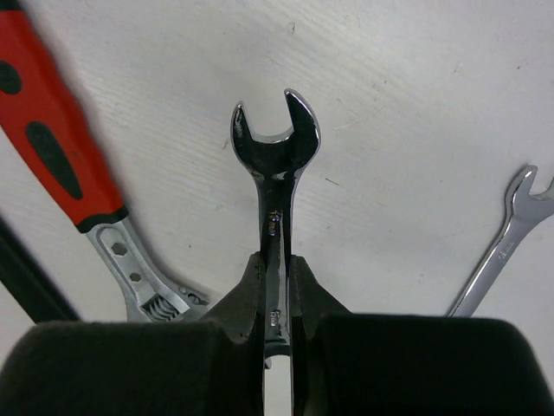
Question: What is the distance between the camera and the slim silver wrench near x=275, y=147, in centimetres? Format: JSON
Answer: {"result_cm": 11.0}

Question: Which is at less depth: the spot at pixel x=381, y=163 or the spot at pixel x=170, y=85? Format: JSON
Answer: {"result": "spot at pixel x=170, y=85"}

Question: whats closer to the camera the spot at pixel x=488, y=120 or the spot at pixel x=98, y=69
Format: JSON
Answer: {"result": "spot at pixel x=98, y=69"}

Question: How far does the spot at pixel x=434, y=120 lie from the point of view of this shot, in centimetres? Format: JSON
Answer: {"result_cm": 18.5}

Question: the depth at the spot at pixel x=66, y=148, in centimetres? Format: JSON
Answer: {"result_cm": 16.1}

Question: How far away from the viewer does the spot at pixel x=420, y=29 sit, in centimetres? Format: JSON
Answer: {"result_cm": 16.5}

